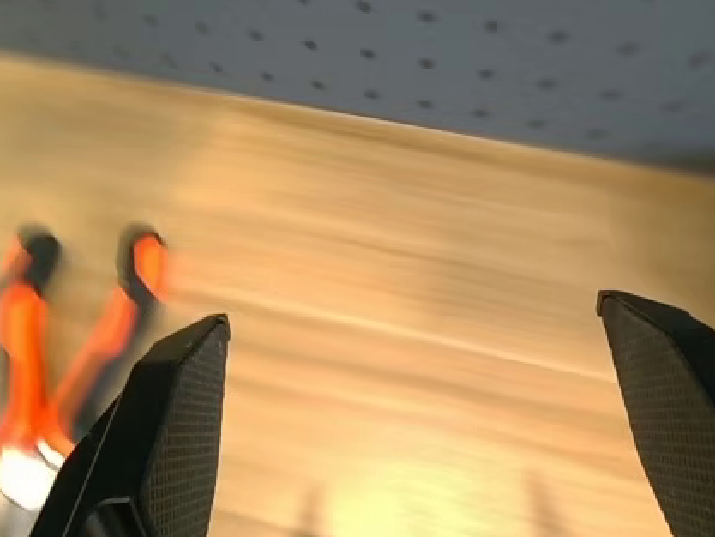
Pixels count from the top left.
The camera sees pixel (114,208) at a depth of 321 millimeters.
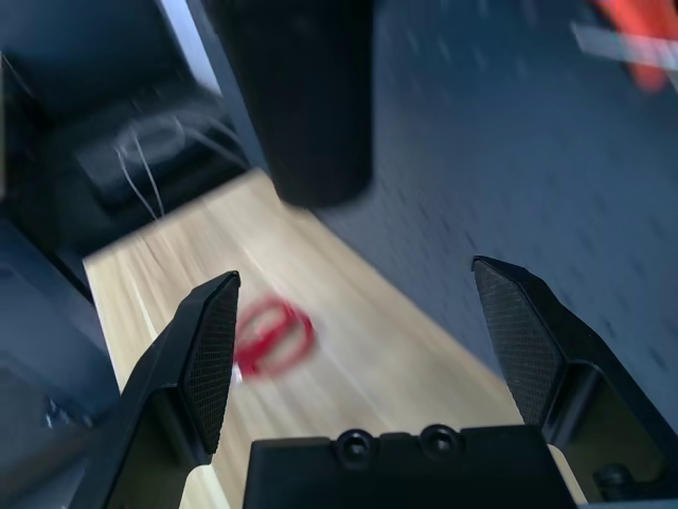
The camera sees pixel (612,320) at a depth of 242 millimeters.
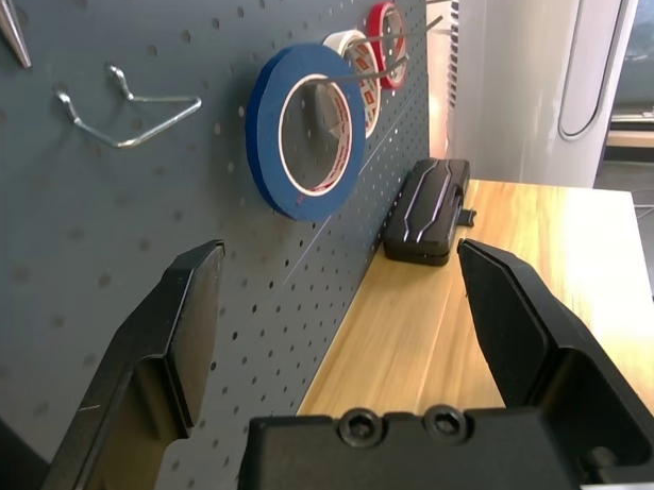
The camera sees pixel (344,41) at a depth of 360 millimeters.
